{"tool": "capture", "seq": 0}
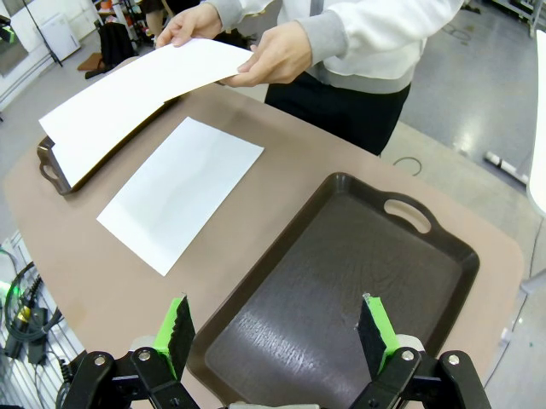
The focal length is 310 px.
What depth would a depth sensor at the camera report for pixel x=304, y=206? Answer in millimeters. 464
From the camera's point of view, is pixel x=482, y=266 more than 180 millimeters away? Yes
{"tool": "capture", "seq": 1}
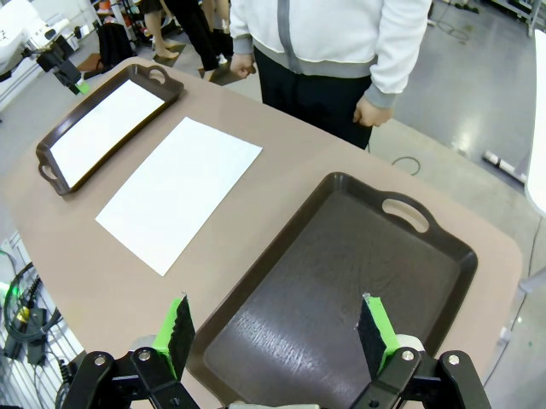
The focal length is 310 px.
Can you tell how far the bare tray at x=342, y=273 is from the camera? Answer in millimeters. 438
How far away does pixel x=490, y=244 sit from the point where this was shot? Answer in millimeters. 391
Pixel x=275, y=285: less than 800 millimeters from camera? Yes
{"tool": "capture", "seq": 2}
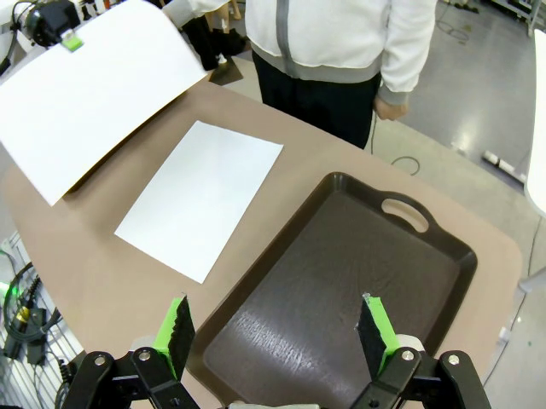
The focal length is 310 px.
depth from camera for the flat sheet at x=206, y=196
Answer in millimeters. 517
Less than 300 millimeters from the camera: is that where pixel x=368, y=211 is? No
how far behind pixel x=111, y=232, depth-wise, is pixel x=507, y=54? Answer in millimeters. 1318
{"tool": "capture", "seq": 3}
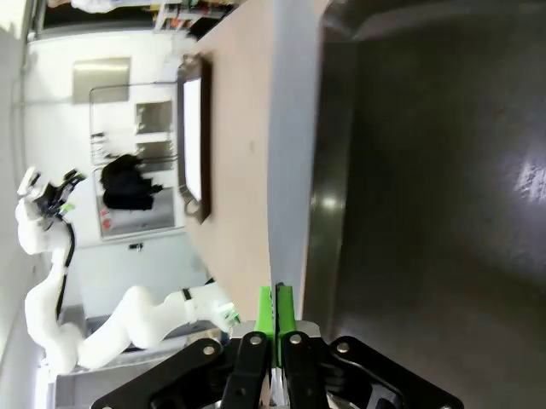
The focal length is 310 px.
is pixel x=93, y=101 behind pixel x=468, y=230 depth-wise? Yes
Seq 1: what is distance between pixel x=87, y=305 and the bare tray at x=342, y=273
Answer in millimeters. 419
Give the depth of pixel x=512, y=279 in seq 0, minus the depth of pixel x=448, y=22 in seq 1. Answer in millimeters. -1773
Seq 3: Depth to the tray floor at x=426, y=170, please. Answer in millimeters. 206
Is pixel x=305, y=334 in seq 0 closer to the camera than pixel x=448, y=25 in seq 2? Yes
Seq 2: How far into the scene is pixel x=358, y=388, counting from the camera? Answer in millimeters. 353
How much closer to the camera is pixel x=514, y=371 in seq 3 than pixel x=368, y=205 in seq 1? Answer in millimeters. 334
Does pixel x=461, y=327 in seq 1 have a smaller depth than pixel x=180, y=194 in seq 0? Yes
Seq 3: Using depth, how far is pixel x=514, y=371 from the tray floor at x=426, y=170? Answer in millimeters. 161
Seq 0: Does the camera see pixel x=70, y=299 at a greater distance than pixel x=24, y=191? No
